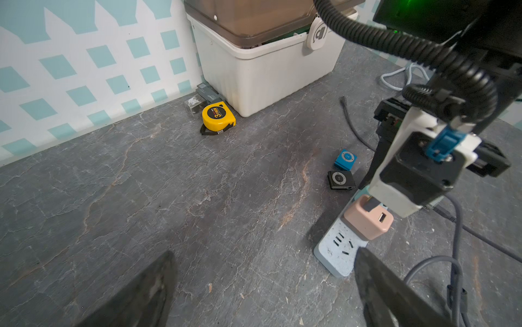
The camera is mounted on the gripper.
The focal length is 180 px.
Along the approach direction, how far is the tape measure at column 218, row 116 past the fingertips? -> 27.6 centimetres.
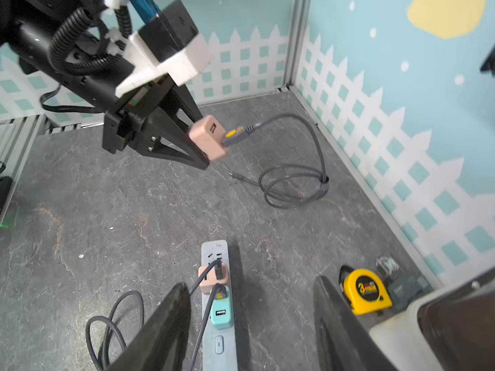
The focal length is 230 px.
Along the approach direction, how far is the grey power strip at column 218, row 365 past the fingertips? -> 9.1 centimetres.
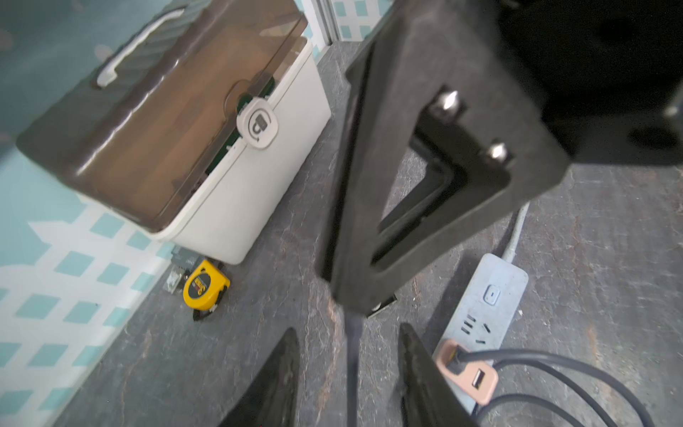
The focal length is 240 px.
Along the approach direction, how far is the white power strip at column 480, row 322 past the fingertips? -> 9.7 centimetres.
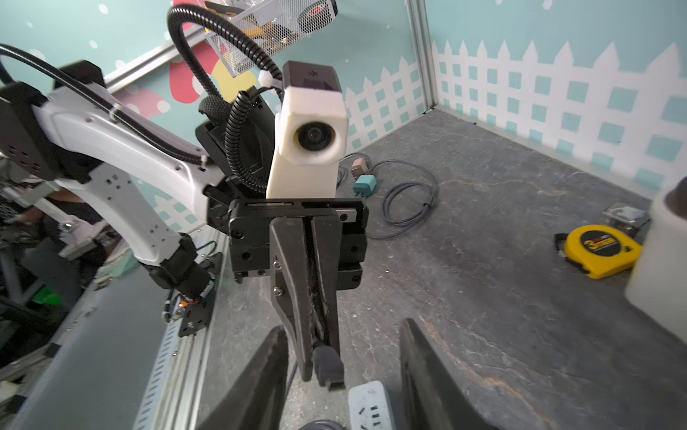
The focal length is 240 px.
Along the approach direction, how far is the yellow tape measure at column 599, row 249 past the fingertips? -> 16.9 centimetres.
